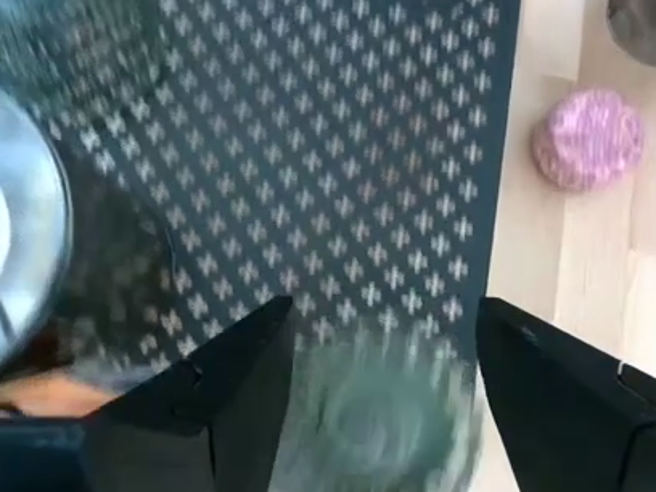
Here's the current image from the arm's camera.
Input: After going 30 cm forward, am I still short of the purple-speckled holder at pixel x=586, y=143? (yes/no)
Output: No.
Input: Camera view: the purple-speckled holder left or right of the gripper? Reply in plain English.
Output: With the gripper as reference, the purple-speckled holder sits to the right.
